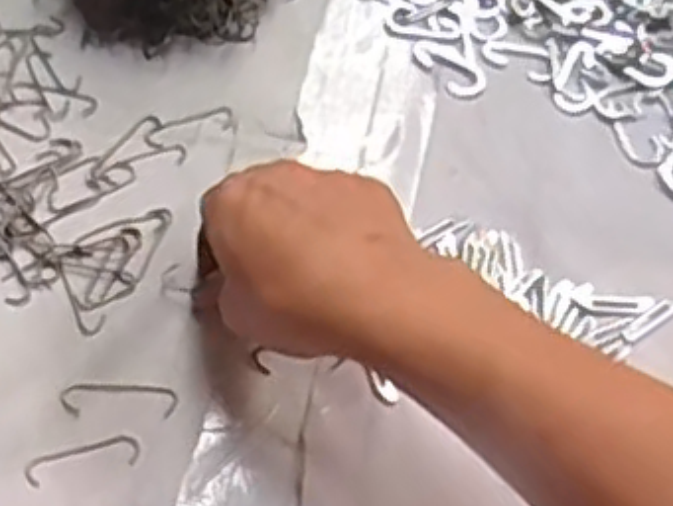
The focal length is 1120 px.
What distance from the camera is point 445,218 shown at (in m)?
0.495

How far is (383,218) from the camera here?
38.7cm

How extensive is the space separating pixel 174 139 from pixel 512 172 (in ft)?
0.495

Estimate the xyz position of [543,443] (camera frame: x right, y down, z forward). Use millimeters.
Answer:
(58, 53, 318)

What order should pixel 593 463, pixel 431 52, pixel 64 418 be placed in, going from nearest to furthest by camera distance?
pixel 593 463
pixel 64 418
pixel 431 52

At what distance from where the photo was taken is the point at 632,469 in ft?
1.002

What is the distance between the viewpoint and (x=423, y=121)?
0.518m

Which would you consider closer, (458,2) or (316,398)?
(316,398)

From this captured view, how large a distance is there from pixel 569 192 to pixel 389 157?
0.262 ft

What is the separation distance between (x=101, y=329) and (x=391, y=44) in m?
0.200

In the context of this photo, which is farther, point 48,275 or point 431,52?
point 431,52

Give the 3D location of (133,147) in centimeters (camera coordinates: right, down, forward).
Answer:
(-9.1, -4.7, 49.3)

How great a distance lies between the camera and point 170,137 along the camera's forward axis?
0.498 metres

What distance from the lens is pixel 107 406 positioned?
428 millimetres

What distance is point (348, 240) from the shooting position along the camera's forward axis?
0.368m

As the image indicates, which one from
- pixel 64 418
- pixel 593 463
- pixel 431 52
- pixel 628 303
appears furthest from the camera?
pixel 431 52

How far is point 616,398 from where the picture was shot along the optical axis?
31.9cm

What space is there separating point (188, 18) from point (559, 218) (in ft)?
0.620

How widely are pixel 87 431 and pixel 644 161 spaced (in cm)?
27.5

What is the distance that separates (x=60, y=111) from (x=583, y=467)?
295 mm

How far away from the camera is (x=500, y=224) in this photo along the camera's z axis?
493 mm

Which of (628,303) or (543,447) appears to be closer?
(543,447)

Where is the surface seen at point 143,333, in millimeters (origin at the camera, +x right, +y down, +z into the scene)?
(-78, 32, 445)
